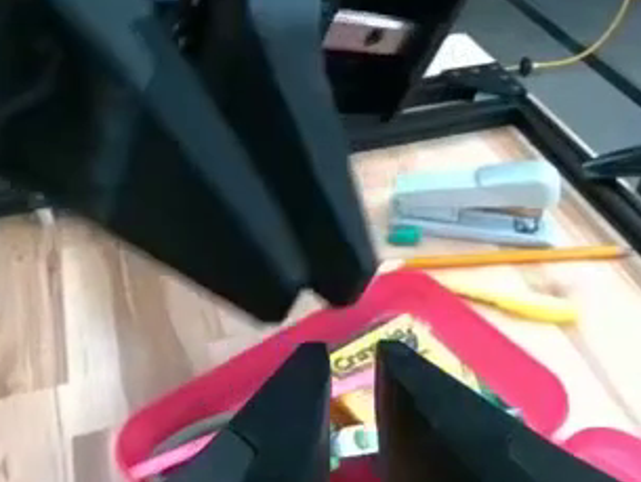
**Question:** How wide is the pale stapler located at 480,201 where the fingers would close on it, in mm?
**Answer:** 49 millimetres.

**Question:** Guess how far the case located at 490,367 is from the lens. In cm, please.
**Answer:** 38.3 centimetres.

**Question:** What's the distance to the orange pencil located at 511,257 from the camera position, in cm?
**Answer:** 49.1 centimetres.

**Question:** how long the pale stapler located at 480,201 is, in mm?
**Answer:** 117 millimetres.

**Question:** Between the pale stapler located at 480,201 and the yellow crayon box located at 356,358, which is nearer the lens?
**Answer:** The yellow crayon box.

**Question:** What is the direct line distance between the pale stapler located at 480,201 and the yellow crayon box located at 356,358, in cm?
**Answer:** 17.0 centimetres.

